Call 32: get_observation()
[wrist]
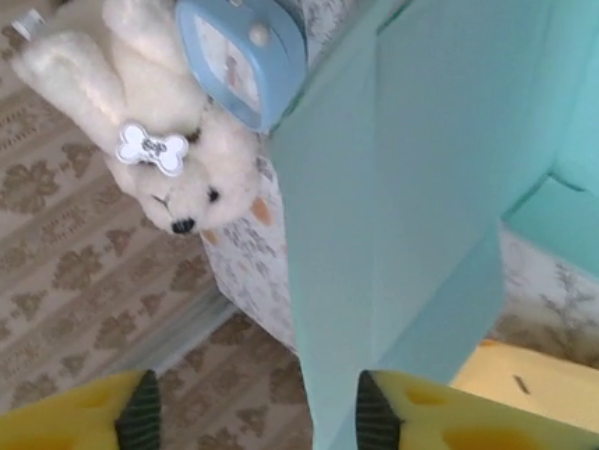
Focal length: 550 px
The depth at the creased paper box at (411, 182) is seven inches.
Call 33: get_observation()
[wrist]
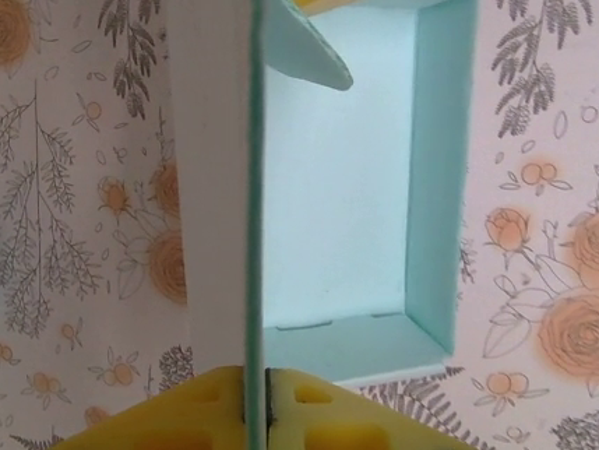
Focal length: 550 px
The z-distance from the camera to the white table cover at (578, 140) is nine inches.
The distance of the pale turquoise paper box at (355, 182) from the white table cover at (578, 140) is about four inches.
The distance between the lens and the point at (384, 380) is nine inches.
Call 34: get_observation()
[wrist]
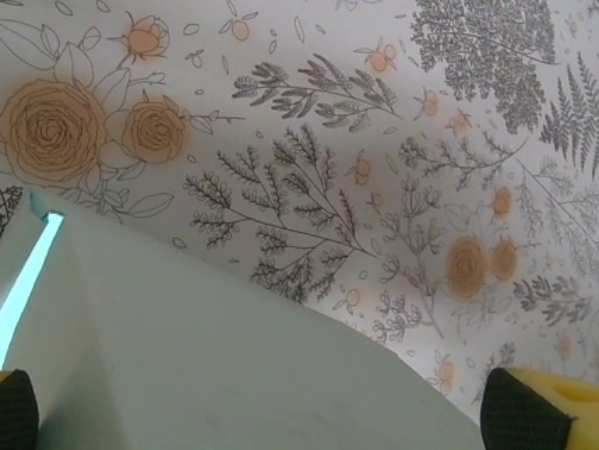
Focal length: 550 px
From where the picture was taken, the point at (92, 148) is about eight inches away.
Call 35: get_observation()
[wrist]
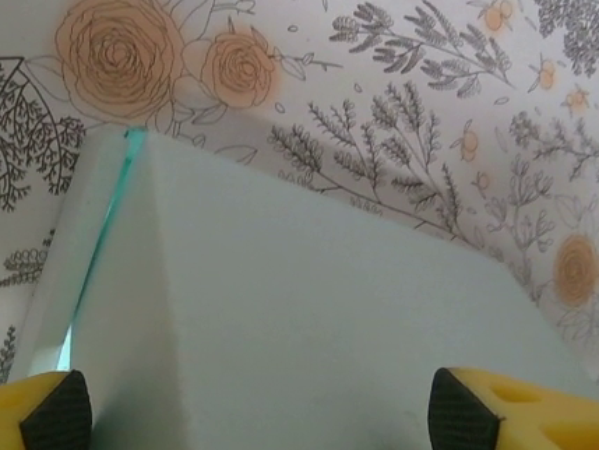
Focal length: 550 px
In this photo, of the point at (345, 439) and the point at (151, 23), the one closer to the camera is the point at (345, 439).
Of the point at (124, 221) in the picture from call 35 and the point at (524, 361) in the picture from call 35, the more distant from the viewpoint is the point at (524, 361) in the picture from call 35.
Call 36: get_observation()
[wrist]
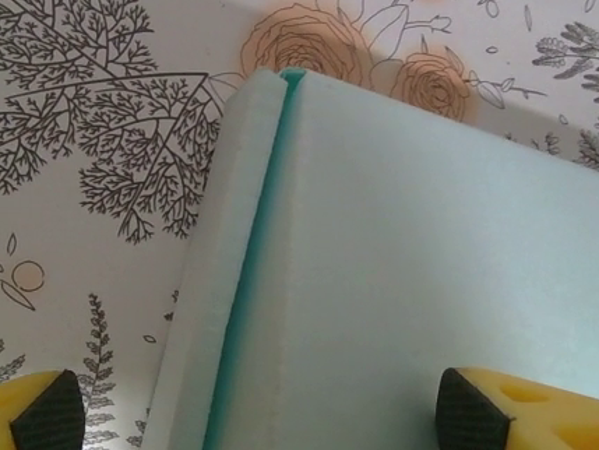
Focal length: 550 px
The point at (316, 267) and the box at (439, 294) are one inch apart.
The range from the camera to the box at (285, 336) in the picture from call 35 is four inches.
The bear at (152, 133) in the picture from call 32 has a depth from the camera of sixteen inches.
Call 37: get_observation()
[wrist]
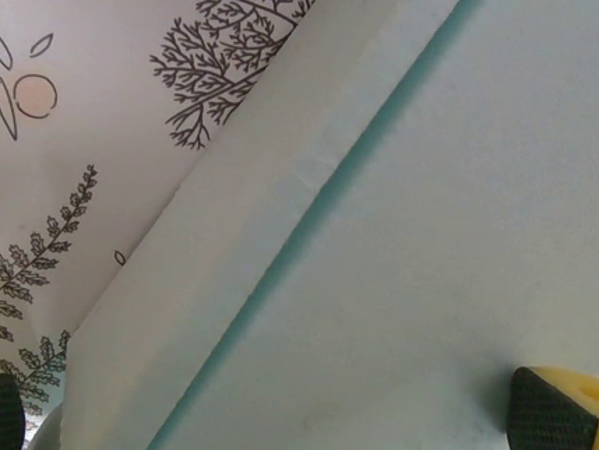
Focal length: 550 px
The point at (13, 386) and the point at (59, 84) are two inches apart.
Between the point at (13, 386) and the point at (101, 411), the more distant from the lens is the point at (13, 386).
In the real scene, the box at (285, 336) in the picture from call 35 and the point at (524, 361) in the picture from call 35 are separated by four inches, point to point.
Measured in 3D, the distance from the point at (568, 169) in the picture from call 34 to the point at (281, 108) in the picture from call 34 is eleven inches.
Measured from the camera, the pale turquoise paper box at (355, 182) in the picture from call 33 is nine inches away.
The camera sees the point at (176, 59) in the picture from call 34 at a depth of nine inches.
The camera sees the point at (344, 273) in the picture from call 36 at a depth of four inches.
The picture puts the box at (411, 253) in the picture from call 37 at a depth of three inches.
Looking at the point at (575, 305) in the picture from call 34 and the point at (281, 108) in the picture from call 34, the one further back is the point at (575, 305) in the picture from call 34.
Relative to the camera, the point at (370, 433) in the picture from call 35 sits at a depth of four inches.
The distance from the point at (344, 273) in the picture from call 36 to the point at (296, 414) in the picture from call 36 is one inch.
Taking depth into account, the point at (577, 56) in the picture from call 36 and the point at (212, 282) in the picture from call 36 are six inches apart.
